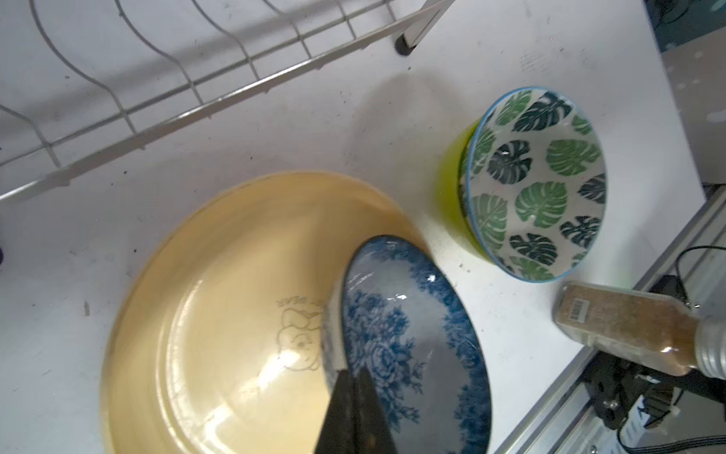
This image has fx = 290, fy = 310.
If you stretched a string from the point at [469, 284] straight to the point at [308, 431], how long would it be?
roughly 17.5 cm
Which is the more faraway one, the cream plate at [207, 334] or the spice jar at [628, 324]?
The spice jar is further away.
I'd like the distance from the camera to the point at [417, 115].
About 25.8 cm from the camera.
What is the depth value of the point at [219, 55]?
Estimated at 19.4 cm.
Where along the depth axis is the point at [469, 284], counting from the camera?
The depth is 27.9 cm.
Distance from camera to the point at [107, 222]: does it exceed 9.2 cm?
yes
